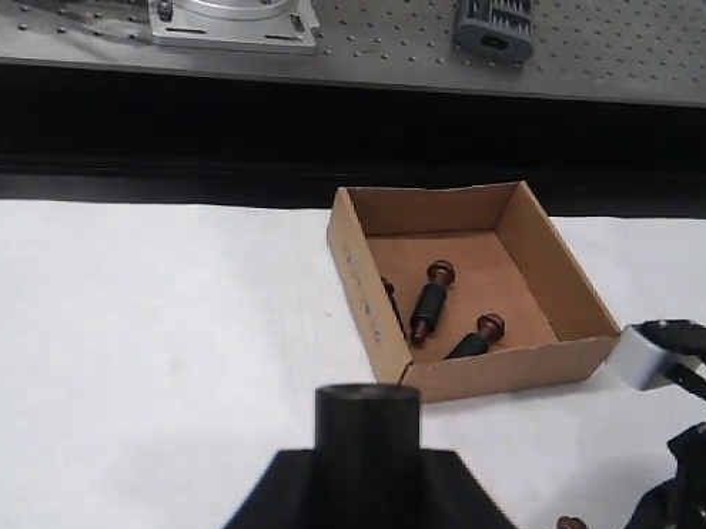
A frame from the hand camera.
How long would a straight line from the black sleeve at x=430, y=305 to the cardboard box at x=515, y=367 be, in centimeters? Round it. 7 centimeters
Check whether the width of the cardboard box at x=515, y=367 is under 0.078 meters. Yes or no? no
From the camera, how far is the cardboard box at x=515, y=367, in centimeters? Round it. 43 centimeters
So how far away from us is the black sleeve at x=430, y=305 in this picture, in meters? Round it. 0.47 meters
